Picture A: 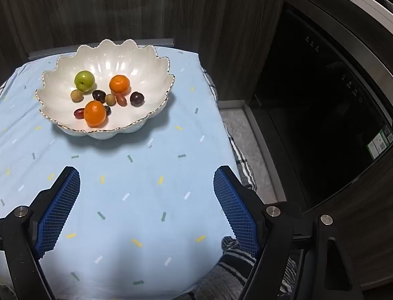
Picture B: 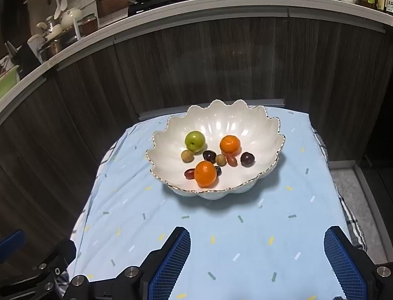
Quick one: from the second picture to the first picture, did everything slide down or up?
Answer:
up
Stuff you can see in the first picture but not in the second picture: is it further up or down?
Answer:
down
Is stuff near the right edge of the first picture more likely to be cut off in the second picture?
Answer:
yes
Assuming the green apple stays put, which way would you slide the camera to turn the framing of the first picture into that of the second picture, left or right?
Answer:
left
